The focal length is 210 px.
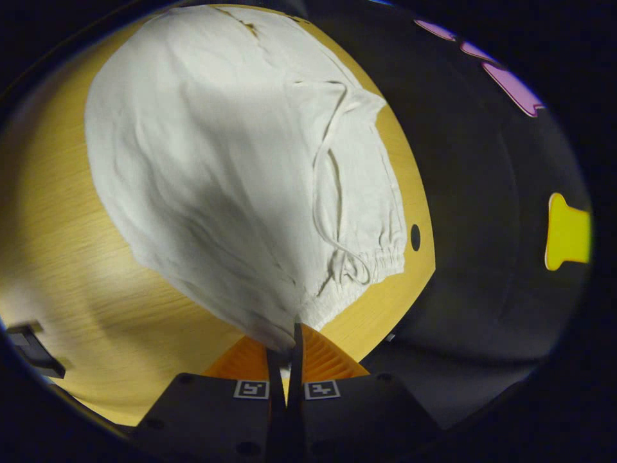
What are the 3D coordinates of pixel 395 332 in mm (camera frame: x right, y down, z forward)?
(275, 341, 519)

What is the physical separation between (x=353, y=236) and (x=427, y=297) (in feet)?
1.400

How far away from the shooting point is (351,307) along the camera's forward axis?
221 millimetres

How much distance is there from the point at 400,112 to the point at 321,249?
1.464 ft

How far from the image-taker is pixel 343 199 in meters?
0.205

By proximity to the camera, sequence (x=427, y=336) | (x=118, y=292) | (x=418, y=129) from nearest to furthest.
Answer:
1. (x=118, y=292)
2. (x=418, y=129)
3. (x=427, y=336)

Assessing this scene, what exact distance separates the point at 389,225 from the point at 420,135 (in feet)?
0.987

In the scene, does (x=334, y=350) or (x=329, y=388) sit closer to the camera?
(x=329, y=388)

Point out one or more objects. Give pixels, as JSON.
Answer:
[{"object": "trousers", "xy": [218, 174]}]

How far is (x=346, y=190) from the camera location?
211 millimetres

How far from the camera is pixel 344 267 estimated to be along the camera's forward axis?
197mm

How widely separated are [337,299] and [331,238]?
69 millimetres

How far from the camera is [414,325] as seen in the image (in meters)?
0.480

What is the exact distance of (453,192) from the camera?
14.45 inches

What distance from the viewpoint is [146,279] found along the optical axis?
0.098 m

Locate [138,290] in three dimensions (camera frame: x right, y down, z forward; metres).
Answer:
(-0.107, 0.043, 0.094)

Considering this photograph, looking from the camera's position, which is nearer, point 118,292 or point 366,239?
point 118,292

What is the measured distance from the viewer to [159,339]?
3.77 inches
